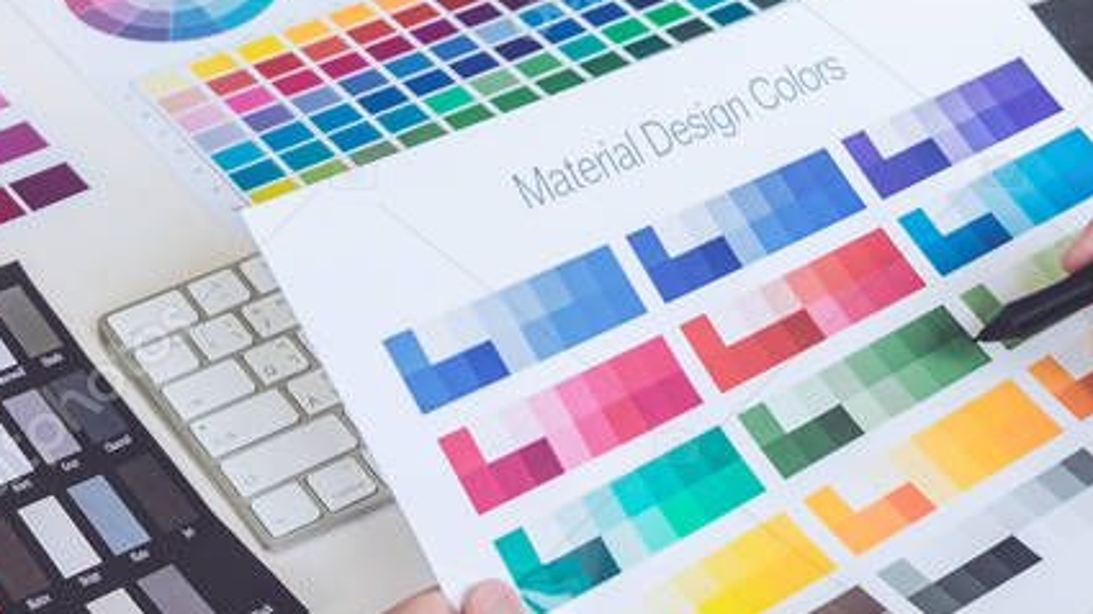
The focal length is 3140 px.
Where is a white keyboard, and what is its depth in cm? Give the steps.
Location: (250, 399)
Edge pixels: (168, 294), (340, 520)
Apparent size = sqrt((340 - 168)^2 + (520 - 294)^2) = 284 px
True size ≈ 8.9 cm
Distance = focal length * true size / apparent size = 3140 * 8.9 / 284 = 98.4 cm
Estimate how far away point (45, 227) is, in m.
1.04
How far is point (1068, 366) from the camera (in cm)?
98.3
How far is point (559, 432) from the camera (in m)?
0.93
